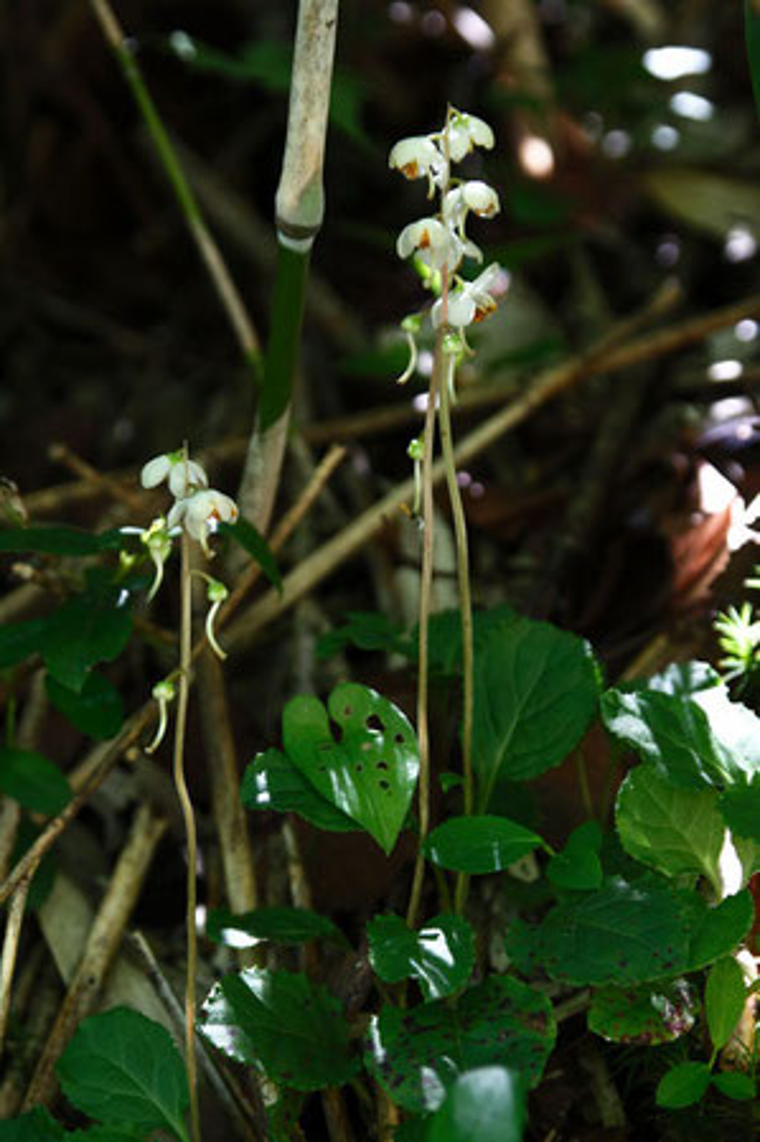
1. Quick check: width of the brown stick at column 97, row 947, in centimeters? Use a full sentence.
The estimated width of the brown stick at column 97, row 947 is 0.7 cm.
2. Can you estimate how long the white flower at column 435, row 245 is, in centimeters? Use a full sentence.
Taking its longest dimension, the white flower at column 435, row 245 measures about 1.7 cm.
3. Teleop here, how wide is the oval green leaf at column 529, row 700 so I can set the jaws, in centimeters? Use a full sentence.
The real-world width of the oval green leaf at column 529, row 700 is close to 2.7 cm.
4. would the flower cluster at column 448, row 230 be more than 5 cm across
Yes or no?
No
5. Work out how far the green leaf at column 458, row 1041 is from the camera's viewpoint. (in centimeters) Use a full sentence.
The estimated depth of the green leaf at column 458, row 1041 from the camera is 41.0 cm.
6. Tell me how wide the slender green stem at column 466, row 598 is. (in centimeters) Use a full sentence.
To fit around the slender green stem at column 466, row 598, the fingers should spread 0.2 cm.
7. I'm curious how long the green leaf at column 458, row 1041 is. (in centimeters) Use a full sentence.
The object referred to as the green leaf at column 458, row 1041 is roughly 3.8 cm long.
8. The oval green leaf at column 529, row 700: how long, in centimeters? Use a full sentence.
The estimated length of the oval green leaf at column 529, row 700 is 4.4 cm.
